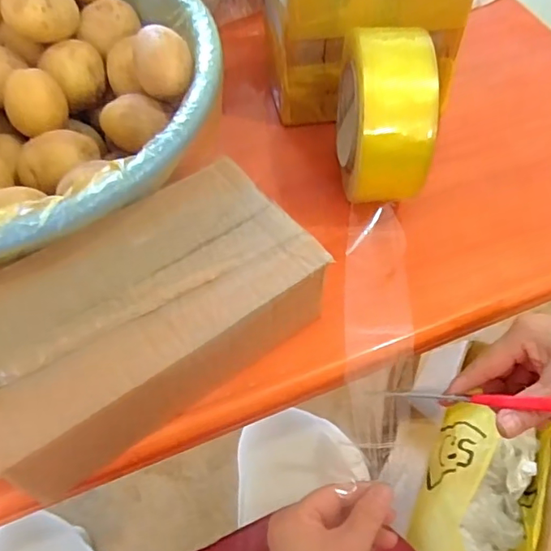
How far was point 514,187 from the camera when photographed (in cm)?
46.1

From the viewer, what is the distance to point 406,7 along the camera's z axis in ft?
1.367

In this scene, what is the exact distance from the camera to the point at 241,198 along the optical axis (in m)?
0.342

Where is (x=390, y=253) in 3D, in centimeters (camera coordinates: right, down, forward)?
(8.8, -1.6, 39.5)

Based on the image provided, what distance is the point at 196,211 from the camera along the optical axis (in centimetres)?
33.5

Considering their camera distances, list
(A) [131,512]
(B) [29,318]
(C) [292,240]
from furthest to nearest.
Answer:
(A) [131,512] > (C) [292,240] > (B) [29,318]

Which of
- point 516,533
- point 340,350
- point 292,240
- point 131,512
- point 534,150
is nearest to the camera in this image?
point 292,240

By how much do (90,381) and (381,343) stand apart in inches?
7.68

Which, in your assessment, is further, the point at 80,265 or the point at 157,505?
the point at 157,505

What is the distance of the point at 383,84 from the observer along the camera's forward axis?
349 mm

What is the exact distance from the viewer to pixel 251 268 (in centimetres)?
31.0

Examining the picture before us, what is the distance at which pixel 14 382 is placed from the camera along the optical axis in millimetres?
262

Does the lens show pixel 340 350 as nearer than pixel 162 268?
No

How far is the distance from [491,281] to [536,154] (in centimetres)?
17.3

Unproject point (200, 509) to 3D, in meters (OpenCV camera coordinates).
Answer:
(-0.142, 0.446, 0.984)

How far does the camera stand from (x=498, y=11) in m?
0.596

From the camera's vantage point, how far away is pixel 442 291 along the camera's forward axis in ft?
1.258

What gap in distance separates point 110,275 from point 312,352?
0.464ft

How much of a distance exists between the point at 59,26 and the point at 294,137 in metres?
0.202

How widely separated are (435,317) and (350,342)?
67 mm

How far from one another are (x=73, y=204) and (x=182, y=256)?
0.066 metres

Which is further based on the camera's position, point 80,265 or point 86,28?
point 86,28

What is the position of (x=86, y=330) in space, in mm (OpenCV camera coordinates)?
(-100, 30, 285)
